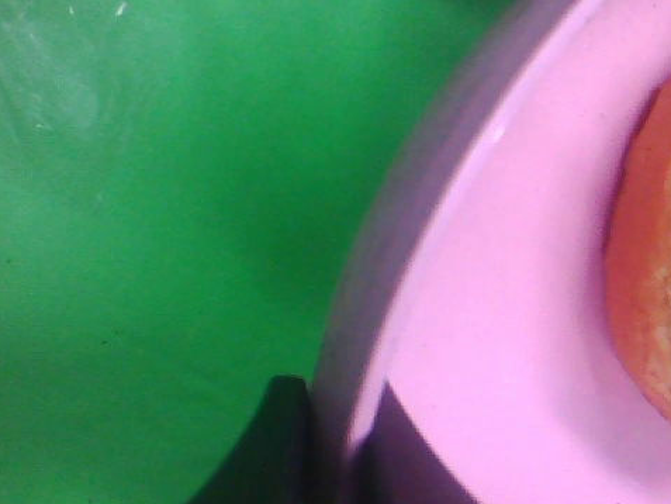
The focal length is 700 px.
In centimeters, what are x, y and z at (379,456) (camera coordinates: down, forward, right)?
(2.6, 9.1, 0.6)

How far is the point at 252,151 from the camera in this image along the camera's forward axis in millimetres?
220

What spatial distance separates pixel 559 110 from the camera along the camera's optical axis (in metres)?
0.121

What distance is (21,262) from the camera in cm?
19.4

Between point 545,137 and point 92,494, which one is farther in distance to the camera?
point 92,494

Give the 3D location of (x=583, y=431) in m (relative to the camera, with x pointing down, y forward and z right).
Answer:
(0.037, 0.148, 0.051)

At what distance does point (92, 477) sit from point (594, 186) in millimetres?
180

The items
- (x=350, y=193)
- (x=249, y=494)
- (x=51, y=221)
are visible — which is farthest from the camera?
(x=350, y=193)

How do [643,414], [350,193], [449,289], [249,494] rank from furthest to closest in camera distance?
[350,193]
[643,414]
[449,289]
[249,494]

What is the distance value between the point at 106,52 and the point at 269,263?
3.30 inches

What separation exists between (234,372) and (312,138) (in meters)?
0.084

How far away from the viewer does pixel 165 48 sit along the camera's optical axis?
0.197 meters

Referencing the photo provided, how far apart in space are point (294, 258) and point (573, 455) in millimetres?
119

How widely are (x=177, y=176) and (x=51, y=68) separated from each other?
4.5 cm

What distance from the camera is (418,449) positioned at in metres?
0.094

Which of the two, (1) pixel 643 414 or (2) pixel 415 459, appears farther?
(1) pixel 643 414

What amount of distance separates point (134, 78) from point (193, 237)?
5.1 centimetres

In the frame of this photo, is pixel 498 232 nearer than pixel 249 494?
No

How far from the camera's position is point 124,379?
22.2cm

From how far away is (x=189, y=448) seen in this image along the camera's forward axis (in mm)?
244

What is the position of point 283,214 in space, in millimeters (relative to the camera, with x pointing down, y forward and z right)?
(-12, 233, -17)

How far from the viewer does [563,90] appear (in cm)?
11.9

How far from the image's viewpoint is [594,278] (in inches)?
5.62
